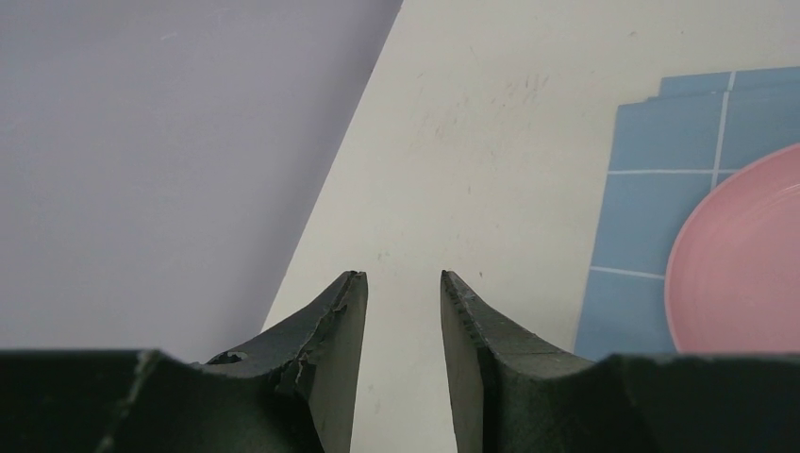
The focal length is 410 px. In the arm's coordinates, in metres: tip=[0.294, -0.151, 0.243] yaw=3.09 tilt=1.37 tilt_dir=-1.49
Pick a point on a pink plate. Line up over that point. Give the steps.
Pink plate: pixel (731, 288)
Going straight down, the gripper lands at: (566, 358)
Error right in the image ≈ 0.114 m
Error up in the image ≈ 0.032 m
Image right, in the arm's axes = (cos(yaw), sin(yaw)) = (cos(3.09), sin(3.09)) = (-0.999, 0.052)
Image up, in the arm's axes = (-sin(yaw), cos(yaw)) = (-0.052, -0.999)
Move = error right * image right + error up * image up = 0.114 * (-0.999, 0.052) + 0.032 * (-0.052, -0.999) = (-0.116, -0.026) m
Goal = tip + move = (0.294, -0.151) + (-0.116, -0.026) = (0.178, -0.177) m
Distance to move = sqrt((-0.116)^2 + (-0.026)^2) = 0.119 m
Lined up already (within 0.02 m)? 0.119 >= 0.02, so no
